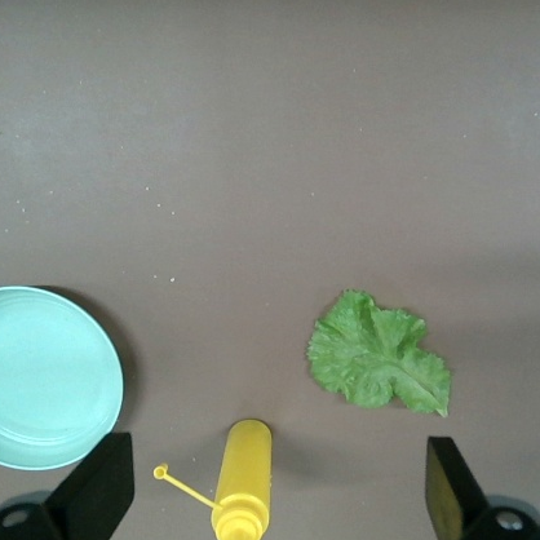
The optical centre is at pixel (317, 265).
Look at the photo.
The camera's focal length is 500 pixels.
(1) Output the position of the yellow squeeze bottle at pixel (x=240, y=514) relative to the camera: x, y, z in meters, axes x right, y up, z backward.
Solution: (-0.061, -0.201, -0.400)
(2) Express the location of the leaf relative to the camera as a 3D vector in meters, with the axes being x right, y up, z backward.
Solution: (0.052, -0.098, -0.523)
